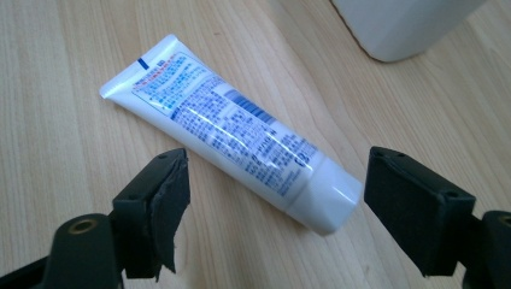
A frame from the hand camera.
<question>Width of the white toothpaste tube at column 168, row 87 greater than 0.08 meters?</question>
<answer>no</answer>
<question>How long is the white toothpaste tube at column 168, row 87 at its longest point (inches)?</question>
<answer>It comes to about 6 inches.</answer>
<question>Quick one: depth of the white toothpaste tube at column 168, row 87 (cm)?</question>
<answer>Looks like 15 centimeters.</answer>
